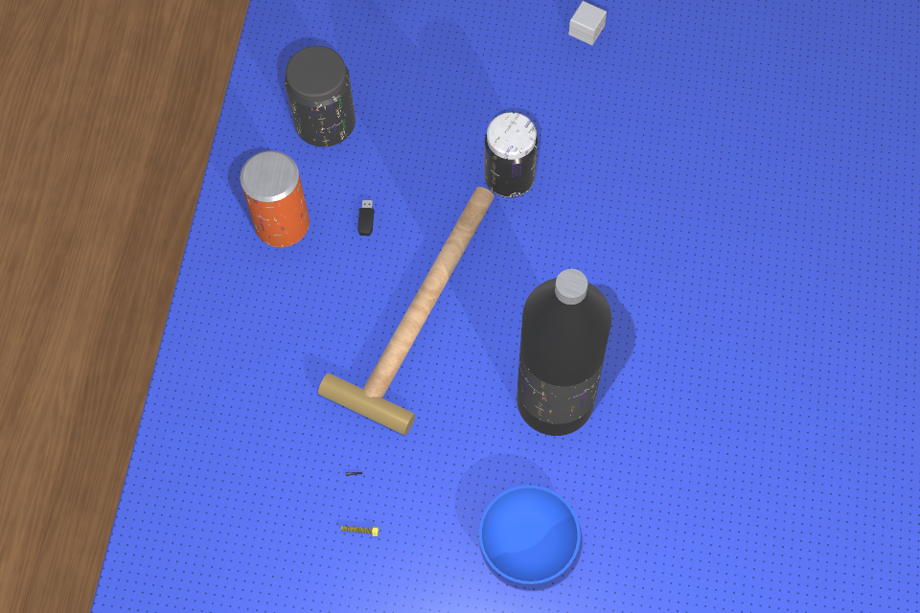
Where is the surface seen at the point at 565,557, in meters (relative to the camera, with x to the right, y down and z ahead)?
(0.113, 0.269, 1.549)

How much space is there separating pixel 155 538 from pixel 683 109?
0.82 metres

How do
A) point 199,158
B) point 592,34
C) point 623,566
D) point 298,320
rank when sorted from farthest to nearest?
1. point 199,158
2. point 592,34
3. point 298,320
4. point 623,566

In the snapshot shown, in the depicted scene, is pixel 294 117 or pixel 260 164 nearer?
pixel 260 164

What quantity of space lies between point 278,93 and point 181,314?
0.32m

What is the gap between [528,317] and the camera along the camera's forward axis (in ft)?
4.65

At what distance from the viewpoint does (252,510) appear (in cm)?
159.2

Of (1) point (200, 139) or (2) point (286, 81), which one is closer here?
(2) point (286, 81)

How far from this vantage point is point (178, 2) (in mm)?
2884

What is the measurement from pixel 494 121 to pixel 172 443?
0.52m

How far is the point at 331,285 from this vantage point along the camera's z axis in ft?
5.58

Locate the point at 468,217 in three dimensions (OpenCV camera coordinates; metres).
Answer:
(0.010, -0.105, 1.708)

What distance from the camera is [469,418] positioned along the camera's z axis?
5.358 ft

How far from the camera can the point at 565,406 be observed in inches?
60.50

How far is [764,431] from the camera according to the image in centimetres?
162.3

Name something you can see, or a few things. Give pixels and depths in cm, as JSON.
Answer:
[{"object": "jar", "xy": [320, 96], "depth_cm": 167.4}]

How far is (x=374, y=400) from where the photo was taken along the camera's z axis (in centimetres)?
161.5

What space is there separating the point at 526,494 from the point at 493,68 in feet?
1.85
